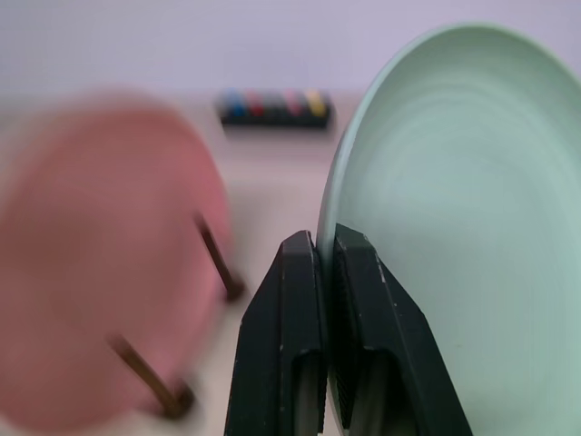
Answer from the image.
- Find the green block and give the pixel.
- The camera can't see the green block from here.
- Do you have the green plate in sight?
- Yes.
